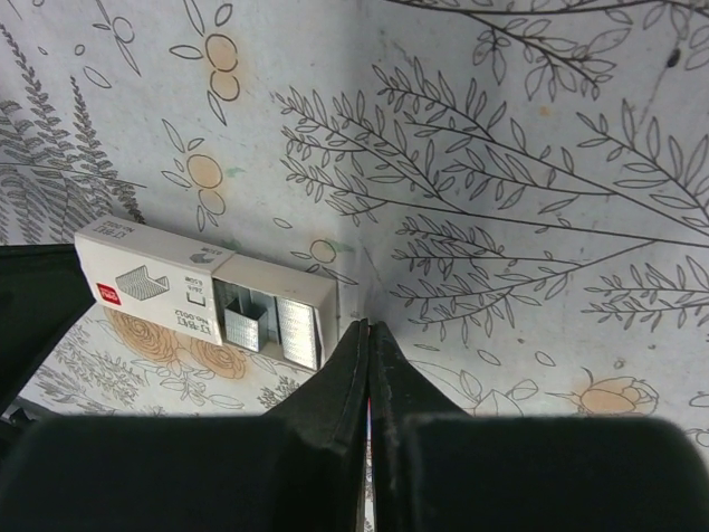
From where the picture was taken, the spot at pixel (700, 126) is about 87 millimetres away.
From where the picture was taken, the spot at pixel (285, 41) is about 114 millimetres away.
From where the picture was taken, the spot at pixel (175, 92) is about 135 millimetres away.
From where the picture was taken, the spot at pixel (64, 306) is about 176 millimetres away.
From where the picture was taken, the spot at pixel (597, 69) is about 90 millimetres away.
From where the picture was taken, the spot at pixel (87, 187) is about 175 millimetres away.
